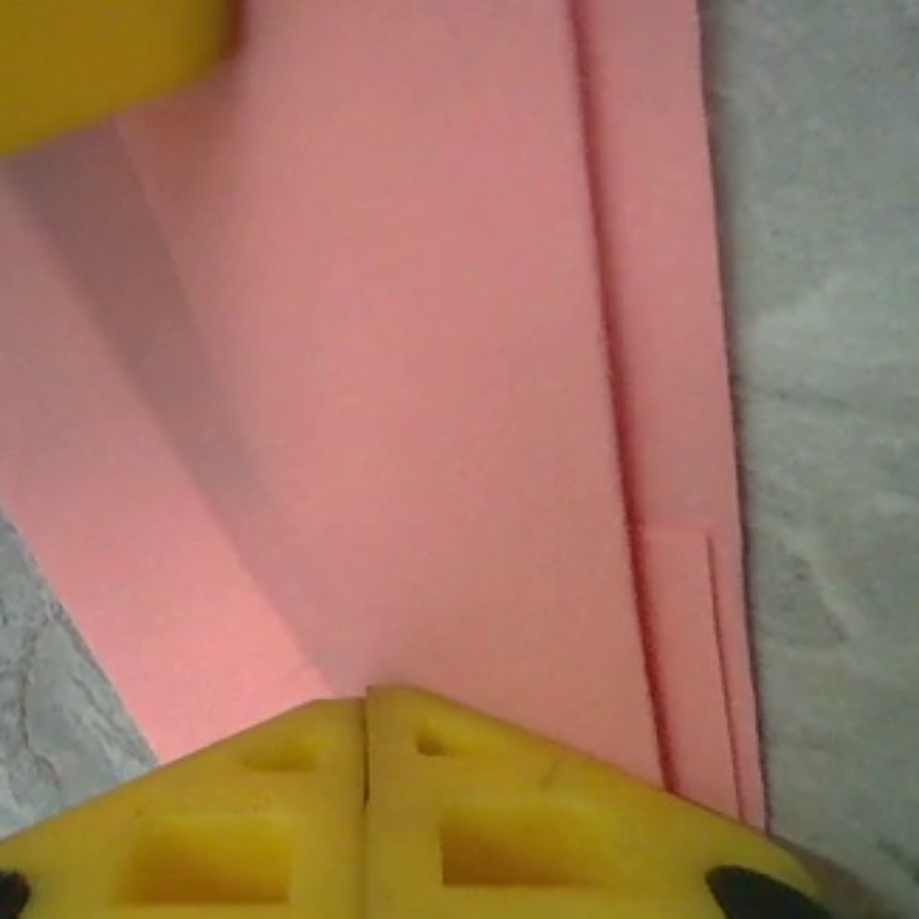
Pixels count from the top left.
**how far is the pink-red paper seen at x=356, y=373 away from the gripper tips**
3.3 centimetres

